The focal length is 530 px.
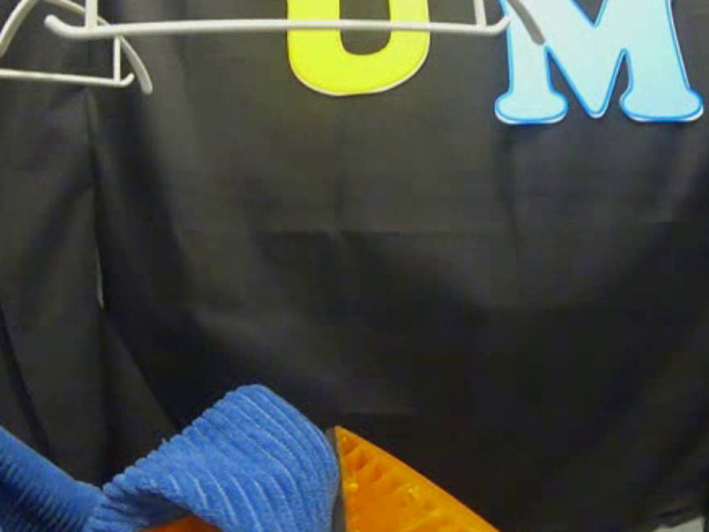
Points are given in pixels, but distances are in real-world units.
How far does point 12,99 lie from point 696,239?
1.28 m

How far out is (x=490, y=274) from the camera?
0.80 metres

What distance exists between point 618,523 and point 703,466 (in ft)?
0.81

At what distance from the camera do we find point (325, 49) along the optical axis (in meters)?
0.84

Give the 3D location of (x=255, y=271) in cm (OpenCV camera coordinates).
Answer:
(-17.7, 1.4, 92.3)

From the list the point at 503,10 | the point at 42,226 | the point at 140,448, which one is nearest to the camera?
the point at 503,10

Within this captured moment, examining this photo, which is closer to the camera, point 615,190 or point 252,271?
point 615,190

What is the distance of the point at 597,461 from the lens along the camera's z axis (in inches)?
35.37

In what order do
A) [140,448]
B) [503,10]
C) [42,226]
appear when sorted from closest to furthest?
[503,10] → [42,226] → [140,448]

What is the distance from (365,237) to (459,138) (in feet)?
0.78

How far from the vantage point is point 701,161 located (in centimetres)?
68.4

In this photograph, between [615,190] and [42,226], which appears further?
[42,226]

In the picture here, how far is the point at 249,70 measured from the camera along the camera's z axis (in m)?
0.88

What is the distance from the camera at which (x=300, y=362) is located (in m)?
0.92

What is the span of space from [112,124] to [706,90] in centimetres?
114.3

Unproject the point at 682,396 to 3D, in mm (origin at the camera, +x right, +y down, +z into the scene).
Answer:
(630, 308, 833)

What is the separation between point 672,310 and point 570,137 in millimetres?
378

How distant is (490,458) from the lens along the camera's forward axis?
0.89 meters

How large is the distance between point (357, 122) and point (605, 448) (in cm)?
84.5

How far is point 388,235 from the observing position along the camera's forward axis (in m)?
0.84

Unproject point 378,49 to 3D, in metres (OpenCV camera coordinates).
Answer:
(0.047, -0.413, 0.809)

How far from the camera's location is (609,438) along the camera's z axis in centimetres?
87.2

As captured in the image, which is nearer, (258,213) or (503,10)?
(503,10)
